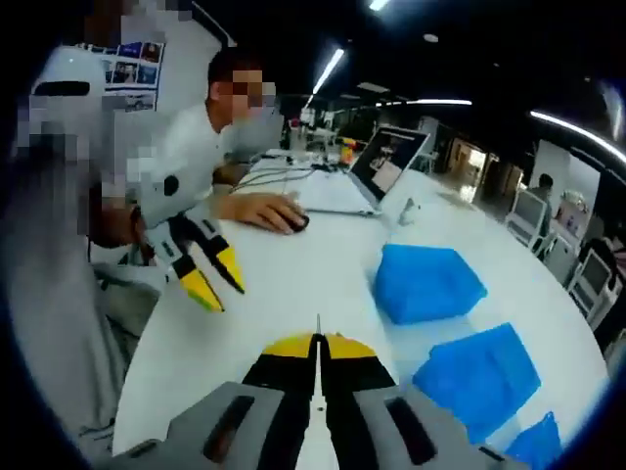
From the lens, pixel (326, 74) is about three hundred eighty-six centimetres away.
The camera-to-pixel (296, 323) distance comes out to twenty-three centimetres.
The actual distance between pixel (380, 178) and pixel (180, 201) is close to fifty centimetres.
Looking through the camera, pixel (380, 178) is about fifty-five centimetres away.
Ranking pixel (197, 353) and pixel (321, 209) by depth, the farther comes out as pixel (321, 209).
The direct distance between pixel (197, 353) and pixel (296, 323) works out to thirteen centimetres.
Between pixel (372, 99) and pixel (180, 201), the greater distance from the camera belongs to pixel (372, 99).
